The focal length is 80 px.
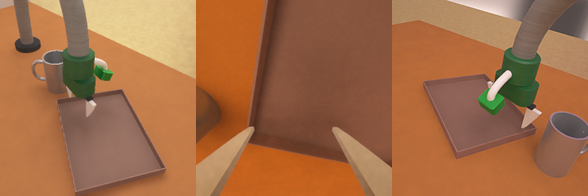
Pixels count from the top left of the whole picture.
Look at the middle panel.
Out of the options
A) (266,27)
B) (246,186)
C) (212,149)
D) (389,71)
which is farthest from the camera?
(246,186)

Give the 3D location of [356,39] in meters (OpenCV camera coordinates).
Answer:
(0.052, -0.049, 0.071)

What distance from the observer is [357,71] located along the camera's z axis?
0.272ft

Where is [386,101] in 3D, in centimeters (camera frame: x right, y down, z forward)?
(10.9, 0.5, 9.9)

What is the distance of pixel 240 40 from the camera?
0.239 feet

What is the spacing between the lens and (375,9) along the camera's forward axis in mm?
63

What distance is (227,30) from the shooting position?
70mm

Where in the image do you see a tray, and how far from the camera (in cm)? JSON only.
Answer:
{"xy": [323, 77], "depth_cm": 8.5}

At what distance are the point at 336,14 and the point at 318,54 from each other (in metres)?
0.029

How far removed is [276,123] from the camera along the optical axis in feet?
0.365

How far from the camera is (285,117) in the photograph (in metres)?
0.107

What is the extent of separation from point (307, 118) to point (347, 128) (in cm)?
6.0

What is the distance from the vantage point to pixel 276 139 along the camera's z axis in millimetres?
120

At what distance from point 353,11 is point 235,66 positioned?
4.29 inches

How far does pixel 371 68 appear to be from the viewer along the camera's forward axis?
0.082 m

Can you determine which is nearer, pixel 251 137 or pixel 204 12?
pixel 204 12

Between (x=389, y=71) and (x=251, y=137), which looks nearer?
(x=389, y=71)

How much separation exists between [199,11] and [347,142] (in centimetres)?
15.3
